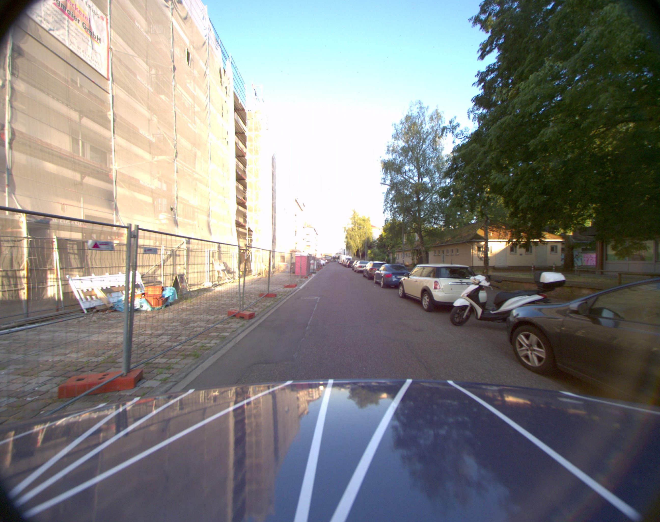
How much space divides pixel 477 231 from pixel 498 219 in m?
9.73

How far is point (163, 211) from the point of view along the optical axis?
999 centimetres

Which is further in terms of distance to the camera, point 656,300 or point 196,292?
point 196,292

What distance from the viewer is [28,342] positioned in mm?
4617

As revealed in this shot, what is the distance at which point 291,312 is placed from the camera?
25.2 ft

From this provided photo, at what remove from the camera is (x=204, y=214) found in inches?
522

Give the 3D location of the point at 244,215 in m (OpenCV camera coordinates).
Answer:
(-8.59, -4.73, 22.97)

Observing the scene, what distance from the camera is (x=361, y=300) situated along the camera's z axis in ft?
30.5

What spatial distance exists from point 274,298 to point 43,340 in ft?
19.9

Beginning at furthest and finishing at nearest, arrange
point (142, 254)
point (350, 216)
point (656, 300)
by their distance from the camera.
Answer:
point (350, 216) > point (142, 254) > point (656, 300)

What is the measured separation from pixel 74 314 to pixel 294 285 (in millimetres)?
10156

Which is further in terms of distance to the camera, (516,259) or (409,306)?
(516,259)

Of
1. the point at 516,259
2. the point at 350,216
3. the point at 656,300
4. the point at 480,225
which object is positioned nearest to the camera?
the point at 656,300

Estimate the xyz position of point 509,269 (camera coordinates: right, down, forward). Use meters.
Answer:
(18.30, 0.58, 23.77)

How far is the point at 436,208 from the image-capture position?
19107 millimetres

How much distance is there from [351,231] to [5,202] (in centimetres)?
6584

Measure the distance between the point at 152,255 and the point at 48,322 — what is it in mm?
6310

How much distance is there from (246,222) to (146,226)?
13584mm

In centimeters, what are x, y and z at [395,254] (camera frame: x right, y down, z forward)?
(1260, -186, 4570)

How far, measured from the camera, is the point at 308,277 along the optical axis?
71.0 ft

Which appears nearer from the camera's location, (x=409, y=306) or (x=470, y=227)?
(x=409, y=306)

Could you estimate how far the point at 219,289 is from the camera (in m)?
12.4

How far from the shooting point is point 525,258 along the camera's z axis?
24.5m
